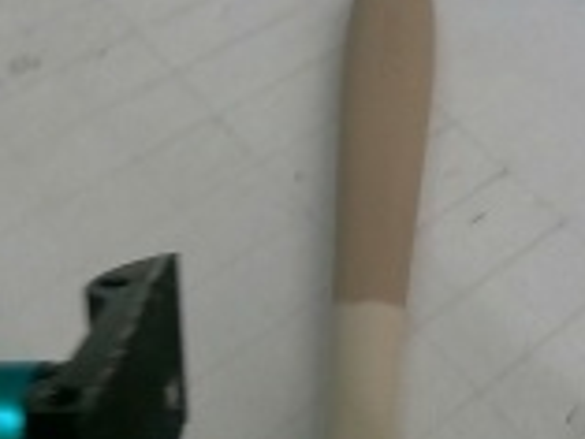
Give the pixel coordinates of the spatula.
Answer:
(378, 288)

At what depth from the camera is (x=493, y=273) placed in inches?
7.33

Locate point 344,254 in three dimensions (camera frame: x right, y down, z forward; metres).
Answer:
(0.012, 0.008, 0.182)

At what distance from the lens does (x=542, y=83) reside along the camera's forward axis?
0.727 feet

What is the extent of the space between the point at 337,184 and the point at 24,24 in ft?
0.34

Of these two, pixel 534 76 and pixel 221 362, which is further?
pixel 534 76

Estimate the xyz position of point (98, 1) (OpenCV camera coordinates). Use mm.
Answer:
(-55, -62, 239)

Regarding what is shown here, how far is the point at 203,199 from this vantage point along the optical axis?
19.8cm

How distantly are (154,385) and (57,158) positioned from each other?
0.13 meters

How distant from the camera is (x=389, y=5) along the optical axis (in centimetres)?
22.0

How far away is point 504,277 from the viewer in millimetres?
185

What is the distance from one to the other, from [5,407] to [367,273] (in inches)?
4.35

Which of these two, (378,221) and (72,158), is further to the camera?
(72,158)

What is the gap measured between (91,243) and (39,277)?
0.01 metres

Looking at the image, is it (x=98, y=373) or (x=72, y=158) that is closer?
(x=98, y=373)

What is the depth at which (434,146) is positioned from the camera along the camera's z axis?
208mm

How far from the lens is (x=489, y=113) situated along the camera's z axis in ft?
0.70

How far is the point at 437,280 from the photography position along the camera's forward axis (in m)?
0.18
